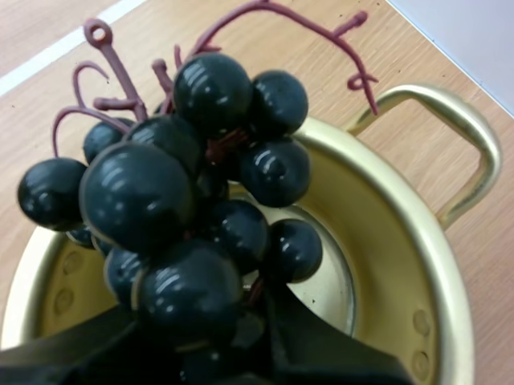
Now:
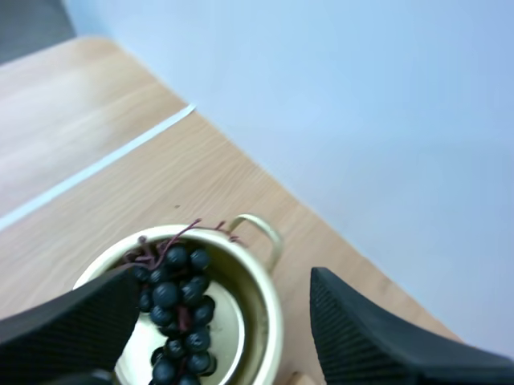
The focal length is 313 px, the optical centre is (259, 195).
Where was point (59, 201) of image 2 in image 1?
[65, 65]
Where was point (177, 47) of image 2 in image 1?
out of view
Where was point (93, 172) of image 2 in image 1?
[115, 17]
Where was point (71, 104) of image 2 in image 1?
out of view
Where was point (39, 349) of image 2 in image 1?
on the gripper
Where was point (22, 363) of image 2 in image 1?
on the gripper
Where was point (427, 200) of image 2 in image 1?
out of view
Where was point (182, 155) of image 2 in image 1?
out of view
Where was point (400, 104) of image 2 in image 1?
out of view
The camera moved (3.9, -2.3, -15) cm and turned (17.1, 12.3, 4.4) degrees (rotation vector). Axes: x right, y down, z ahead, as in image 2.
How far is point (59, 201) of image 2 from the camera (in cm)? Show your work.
Same point in image 1: (65, 65)
Lens distortion: small
Corrected for the turn = (65, 65) rotated by (-17.1, -12.3, -4.4) degrees = (-31, 171)
Shift in x = -31 - 59 = -90 px
Pixels from centre = -31 - 259 = -290 px
Depth = (focal length * move right - pixels from centre * move ahead) / shift = (313 * 3.9 - (-290) * (-15)) / (-90) = (1220.7 - 4350) / (-90) = -3129.3 / (-90) = 34.8 cm
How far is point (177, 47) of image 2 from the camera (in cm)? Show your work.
Same point in image 1: out of view, so can't triangulate
Depth ~ 38.0 cm
